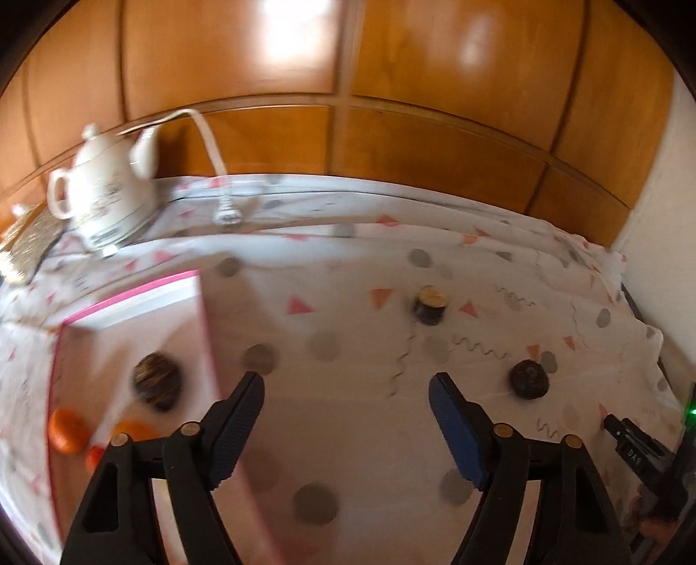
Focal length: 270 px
does the spot at pixel x=294, y=274 sit closer to the lens than the spot at pixel x=340, y=166 does
Return a boolean.
true

Estimate how far the spot at pixel x=294, y=274 lies from the spot at pixel x=396, y=478 in the physical scene. [metres]
0.211 m

Along the viewing direction, how far away is the spot at pixel x=511, y=162? [metres]
0.350 m

Estimate depth: the spot at pixel x=396, y=478. [metres]
0.156 m

Of the spot at pixel x=150, y=226 and the spot at pixel x=520, y=178, which sits deeper in the scene?
the spot at pixel x=520, y=178

